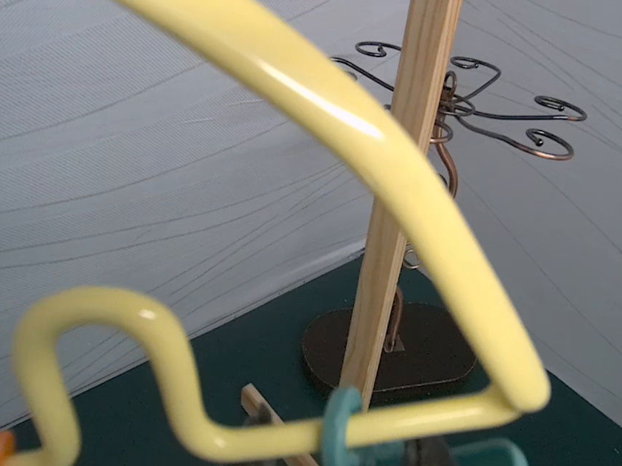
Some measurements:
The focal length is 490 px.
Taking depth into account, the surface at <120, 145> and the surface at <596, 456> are 57.6 centimetres apart.
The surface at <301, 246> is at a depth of 70.2 centimetres.
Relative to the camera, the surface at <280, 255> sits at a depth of 68.3 centimetres.
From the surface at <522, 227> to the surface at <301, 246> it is 30.4 centimetres.
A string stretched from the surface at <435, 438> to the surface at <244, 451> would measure 3.3 centimetres.
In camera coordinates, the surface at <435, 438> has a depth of 9.0 centimetres.
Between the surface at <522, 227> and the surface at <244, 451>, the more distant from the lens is the surface at <522, 227>.
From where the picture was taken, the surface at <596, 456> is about 53.5 centimetres away.
